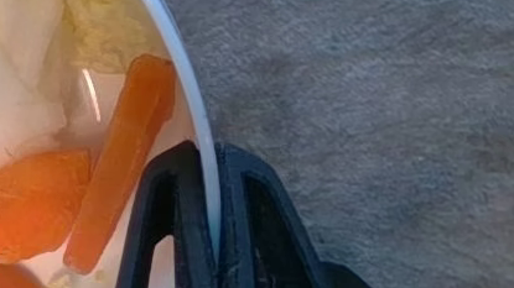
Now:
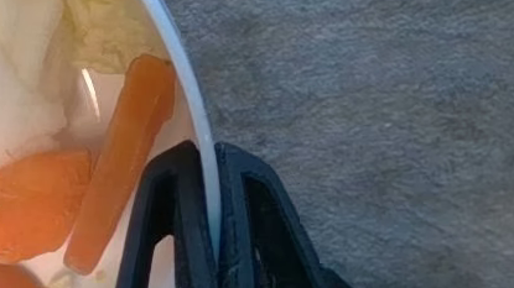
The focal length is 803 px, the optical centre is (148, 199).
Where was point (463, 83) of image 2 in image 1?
[495, 115]
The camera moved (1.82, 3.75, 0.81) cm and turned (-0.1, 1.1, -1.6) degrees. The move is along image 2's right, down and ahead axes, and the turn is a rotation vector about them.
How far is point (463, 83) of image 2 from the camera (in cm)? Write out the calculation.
In image 1: (495, 115)
Lens distortion: small
With the camera's turn undone = (495, 115) rotated by (0.1, -1.1, 1.6) degrees = (479, 124)
Shift in y = 124 − 83 = 41 px
Pixels from centre = 124 − 199 = -75 px
Depth = (focal length × move down − pixels from centre × move ahead) ÷ shift = (803 × 3.75 − (-75) × 0.81) ÷ 41 = (3011.25 − (-60.75)) ÷ 41 = 3072 ÷ 41 = 74.9 cm
